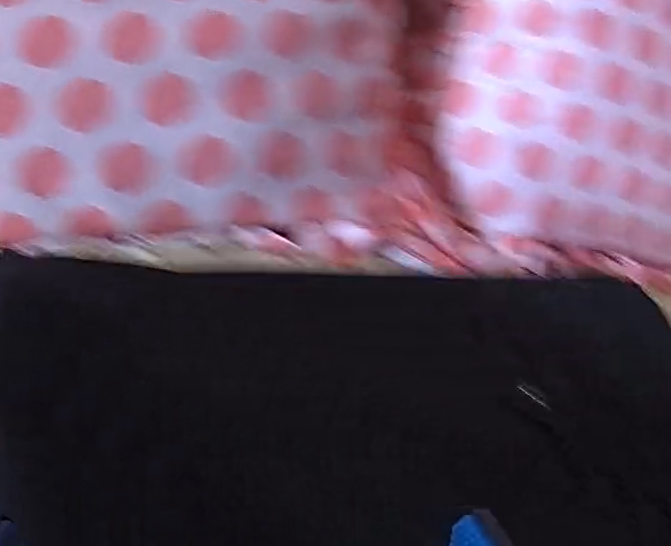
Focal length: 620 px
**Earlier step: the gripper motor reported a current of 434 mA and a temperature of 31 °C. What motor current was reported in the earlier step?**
434 mA

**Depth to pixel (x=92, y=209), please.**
316 mm

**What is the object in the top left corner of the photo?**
A polka-dot pillow or cushion

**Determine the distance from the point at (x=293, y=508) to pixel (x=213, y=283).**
108 mm

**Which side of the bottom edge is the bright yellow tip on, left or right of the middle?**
The tip is blue, not yellow, and it is to the right of the middle.

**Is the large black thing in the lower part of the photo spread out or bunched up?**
It is spread out.

